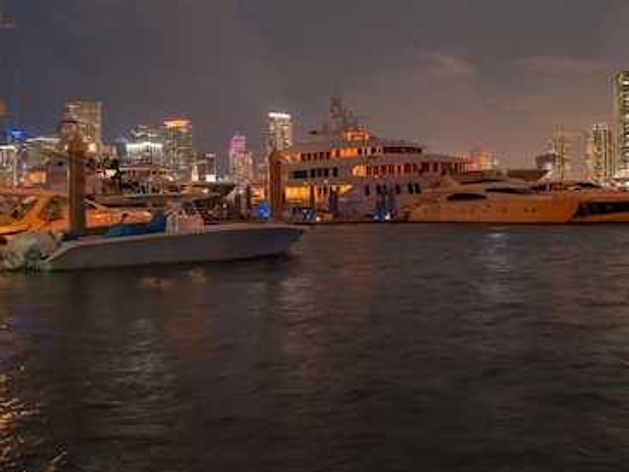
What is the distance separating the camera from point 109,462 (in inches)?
325

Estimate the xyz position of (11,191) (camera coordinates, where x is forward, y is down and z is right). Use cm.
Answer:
(4832, -286, -1869)

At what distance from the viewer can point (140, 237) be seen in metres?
31.1

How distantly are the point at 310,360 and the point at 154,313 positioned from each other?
7.34 meters

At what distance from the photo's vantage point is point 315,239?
60476 millimetres

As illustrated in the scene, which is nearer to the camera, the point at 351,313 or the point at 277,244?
the point at 351,313

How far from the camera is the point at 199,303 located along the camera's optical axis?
21470mm

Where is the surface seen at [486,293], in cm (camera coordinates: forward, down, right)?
(2295, 181, 542)

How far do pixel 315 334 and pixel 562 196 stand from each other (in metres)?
62.5

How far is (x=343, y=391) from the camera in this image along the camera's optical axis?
11.0 meters

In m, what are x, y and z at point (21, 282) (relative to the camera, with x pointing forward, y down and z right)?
(28.38, 1.65, -10.54)

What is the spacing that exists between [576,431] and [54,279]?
24448 millimetres

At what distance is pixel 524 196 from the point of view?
7478 centimetres

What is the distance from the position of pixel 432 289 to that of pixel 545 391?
13831 millimetres

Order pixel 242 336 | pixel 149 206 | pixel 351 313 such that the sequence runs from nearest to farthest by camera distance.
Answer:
pixel 242 336 < pixel 351 313 < pixel 149 206

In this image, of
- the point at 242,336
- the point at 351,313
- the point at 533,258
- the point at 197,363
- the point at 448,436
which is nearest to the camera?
the point at 448,436

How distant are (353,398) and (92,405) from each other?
11.8 feet

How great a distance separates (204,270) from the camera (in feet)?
103

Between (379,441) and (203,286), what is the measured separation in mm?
17798

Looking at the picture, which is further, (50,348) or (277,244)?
(277,244)

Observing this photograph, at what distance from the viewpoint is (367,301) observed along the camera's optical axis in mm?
21667

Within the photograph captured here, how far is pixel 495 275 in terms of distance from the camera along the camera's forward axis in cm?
2823
